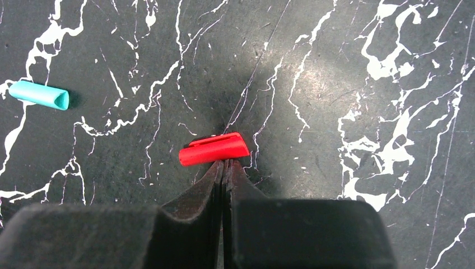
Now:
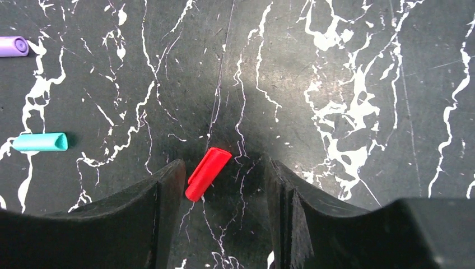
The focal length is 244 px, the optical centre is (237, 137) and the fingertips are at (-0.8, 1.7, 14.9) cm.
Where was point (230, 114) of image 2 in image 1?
[252, 120]
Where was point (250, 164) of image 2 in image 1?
[257, 178]
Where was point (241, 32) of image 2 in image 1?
[289, 33]
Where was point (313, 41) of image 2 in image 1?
[366, 66]
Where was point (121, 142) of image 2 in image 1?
[126, 117]
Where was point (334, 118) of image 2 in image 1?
[362, 155]
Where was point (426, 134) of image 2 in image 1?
[456, 199]
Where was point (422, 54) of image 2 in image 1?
out of view
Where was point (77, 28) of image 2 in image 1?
out of view
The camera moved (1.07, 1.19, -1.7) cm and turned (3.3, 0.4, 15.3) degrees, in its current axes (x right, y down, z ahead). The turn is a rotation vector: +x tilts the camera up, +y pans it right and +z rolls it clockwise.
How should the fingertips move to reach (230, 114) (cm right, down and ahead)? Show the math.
Match in image 1: (252, 120)
Lens distortion: small
Corrected for the turn = (252, 120) rotated by (-3.3, -0.4, -15.3) degrees = (247, 131)
Disparity in x = 247 - 230 = 17 px
Pixels from centre = 247 - 237 = 10 px
Depth = (focal length × move right - pixels from centre × move ahead) / disparity = (244 × 1.07 - 10 × (-1.7)) / 17 = (261.08 - (-17)) / 17 = 278.08 / 17 = 16.4 cm
Right of the camera = (x - centre x) × depth / focal length = (230 - 237) × 16.4 / 244 = -0.5 cm
Down from the camera = (y - centre y) × depth / focal length = (114 - 137) × 16.4 / 244 = -1.5 cm
From the fingertips = (right, down, depth) - fingertips = (-0.5, -1.5, 16.4) - (-0.8, 1.7, 14.9) = (0.3, -3.2, 1.5) cm
Between the fingers? no
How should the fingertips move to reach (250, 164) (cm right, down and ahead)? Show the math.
Match in image 1: (257, 178)
Lens distortion: small
Corrected for the turn = (257, 178) rotated by (-3.3, -0.4, -15.3) degrees = (268, 186)
Disparity in y = 186 - 164 = 22 px
Pixels from centre = 186 - 137 = 49 px
Depth = (focal length × move down - pixels from centre × move ahead) / disparity = (244 × 1.19 - 49 × (-1.7)) / 22 = (290.36 - (-83.3)) / 22 = 373.66 / 22 = 17.0 cm
Right of the camera = (x - centre x) × depth / focal length = (250 - 237) × 17.0 / 244 = 0.9 cm
Down from the camera = (y - centre y) × depth / focal length = (164 - 137) × 17.0 / 244 = 1.9 cm
From the fingertips = (right, down, depth) - fingertips = (0.9, 1.9, 17.0) - (-0.8, 1.7, 14.9) = (1.7, 0.2, 2.1) cm
Between the fingers? maybe
